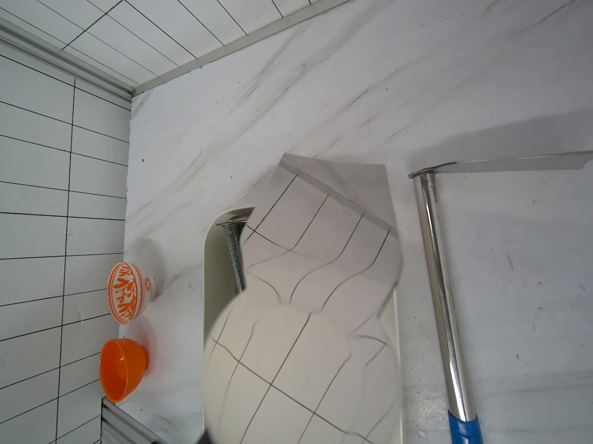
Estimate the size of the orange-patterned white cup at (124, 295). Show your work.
Real size ≈ 11.0 cm
Edges: (111, 314), (141, 271)
Apparent size = sqrt((141 - 111)^2 + (314 - 271)^2) = 52 px
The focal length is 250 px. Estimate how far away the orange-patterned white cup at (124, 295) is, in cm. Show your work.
Depth = focal length * real size / apparent size = 250 * 11.0 / 52 = 52.9 cm
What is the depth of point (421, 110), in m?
0.30
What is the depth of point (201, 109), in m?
0.51
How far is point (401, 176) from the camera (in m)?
0.31
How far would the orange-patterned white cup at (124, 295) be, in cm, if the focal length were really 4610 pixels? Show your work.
Depth = focal length * real size / apparent size = 4610 * 11.0 / 52 = 975.2 cm
